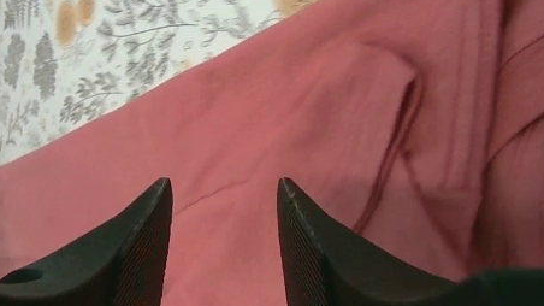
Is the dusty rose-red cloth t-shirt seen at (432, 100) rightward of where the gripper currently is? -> Yep
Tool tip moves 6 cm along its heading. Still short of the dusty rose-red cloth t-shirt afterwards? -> Nope
